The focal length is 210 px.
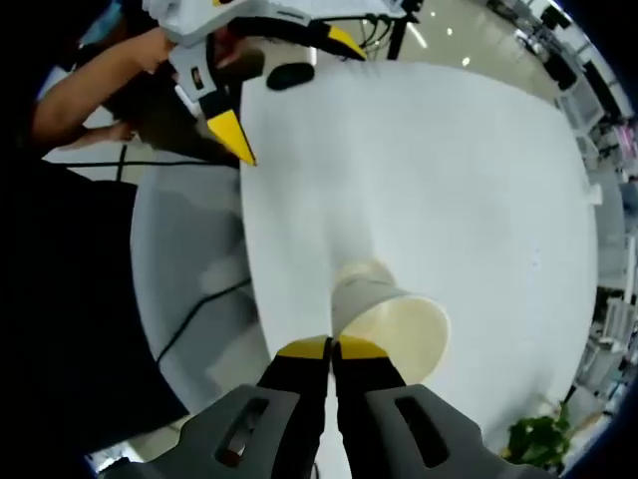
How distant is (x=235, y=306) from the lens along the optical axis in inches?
13.11

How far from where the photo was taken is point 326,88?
0.331 meters

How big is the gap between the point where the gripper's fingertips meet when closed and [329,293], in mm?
195

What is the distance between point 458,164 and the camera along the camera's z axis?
0.319 metres

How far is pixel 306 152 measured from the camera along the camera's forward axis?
328mm

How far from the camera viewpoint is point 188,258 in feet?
0.868

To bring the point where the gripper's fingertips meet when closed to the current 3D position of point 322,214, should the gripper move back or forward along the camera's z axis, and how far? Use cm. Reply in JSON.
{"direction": "forward", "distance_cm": 19.7}

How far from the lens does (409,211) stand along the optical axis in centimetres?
32.0

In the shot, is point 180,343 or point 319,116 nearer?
point 180,343

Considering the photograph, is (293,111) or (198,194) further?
(293,111)

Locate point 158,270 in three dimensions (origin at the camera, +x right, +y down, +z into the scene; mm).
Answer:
(-234, 38, 216)

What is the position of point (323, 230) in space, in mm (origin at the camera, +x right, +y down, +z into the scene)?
(-9, -20, 324)

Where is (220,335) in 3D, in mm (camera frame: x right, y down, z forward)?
(-185, 158, 301)

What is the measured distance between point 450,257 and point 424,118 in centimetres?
26.5

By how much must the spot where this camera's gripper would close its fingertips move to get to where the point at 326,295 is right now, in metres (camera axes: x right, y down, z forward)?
(-0.016, 0.027, 0.194)

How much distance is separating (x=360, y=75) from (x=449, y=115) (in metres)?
0.199

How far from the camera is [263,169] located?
1.083 feet

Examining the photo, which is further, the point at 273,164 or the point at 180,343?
the point at 273,164

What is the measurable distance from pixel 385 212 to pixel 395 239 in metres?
0.045

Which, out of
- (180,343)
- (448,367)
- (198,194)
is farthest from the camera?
(448,367)

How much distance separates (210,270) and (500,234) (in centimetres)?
52.9

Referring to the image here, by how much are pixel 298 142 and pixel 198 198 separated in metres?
0.189

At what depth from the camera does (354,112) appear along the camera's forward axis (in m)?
0.328

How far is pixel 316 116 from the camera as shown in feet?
1.082

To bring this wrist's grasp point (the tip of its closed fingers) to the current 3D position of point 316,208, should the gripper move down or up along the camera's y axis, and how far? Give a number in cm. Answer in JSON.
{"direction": "up", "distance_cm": 11.0}

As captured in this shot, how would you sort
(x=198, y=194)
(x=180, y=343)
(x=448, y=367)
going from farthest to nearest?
(x=448, y=367)
(x=198, y=194)
(x=180, y=343)

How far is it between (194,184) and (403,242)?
34.0cm
